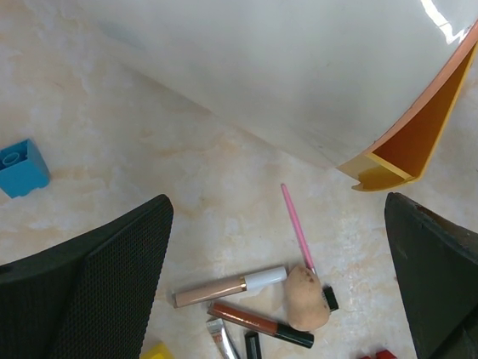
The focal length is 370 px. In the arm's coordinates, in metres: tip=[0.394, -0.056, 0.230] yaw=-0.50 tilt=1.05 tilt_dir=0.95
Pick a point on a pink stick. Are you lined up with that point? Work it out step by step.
Pink stick: at (286, 193)
Where the gripper would land if lowered vertically: (233, 212)
Error right in the image: about 0.051 m
Error up in the image: about 0.019 m
Image right, in the arm's axes = (cos(yaw), sin(yaw)) = (cos(-0.50), sin(-0.50)) = (0.878, -0.479)
Image up, in the arm's axes = (-sin(yaw), cos(yaw)) = (0.479, 0.878)
Move = error right * image right + error up * image up = 0.051 * (0.878, -0.479) + 0.019 * (0.479, 0.878) = (0.054, -0.008) m
New position = tip + move = (0.394, -0.056) + (0.054, -0.008) = (0.448, -0.064) m
Distance to move = sqrt(0.054^2 + (-0.008)^2) = 0.055 m
Lined up (within 0.02 m)? 0.055 >= 0.02, so no
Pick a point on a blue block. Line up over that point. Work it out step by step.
Blue block: at (18, 168)
Where the gripper would land if lowered vertically: (233, 212)
Error right in the image: about -0.174 m
Error up in the image: about 0.033 m
Image right, in the arm's axes = (cos(yaw), sin(yaw)) = (cos(-0.50), sin(-0.50)) = (0.878, -0.479)
Image up, in the arm's axes = (-sin(yaw), cos(yaw)) = (0.479, 0.878)
Move = error right * image right + error up * image up = -0.174 * (0.878, -0.479) + 0.033 * (0.479, 0.878) = (-0.137, 0.112) m
New position = tip + move = (0.394, -0.056) + (-0.137, 0.112) = (0.257, 0.056) m
Distance to move = sqrt((-0.137)^2 + 0.112^2) = 0.177 m
Lined up already (within 0.02 m)? 0.177 >= 0.02, so no
